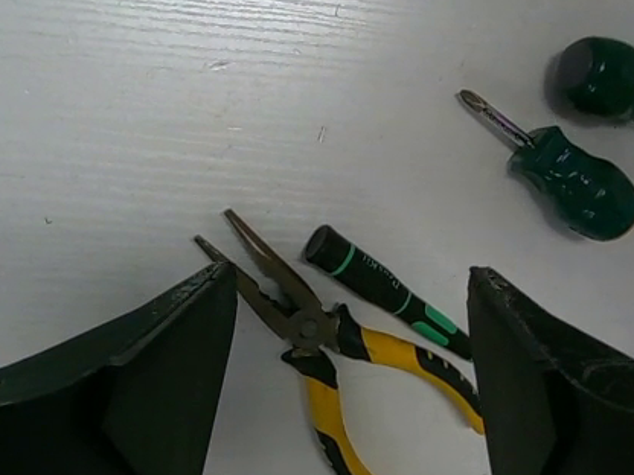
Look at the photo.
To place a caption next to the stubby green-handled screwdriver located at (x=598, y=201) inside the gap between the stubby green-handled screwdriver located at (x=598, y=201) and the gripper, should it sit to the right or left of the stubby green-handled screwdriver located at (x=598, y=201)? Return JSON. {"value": "left"}
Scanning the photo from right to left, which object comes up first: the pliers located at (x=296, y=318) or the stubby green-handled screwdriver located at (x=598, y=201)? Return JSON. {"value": "the stubby green-handled screwdriver"}
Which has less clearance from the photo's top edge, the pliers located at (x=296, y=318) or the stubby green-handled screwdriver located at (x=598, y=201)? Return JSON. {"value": "the stubby green-handled screwdriver"}
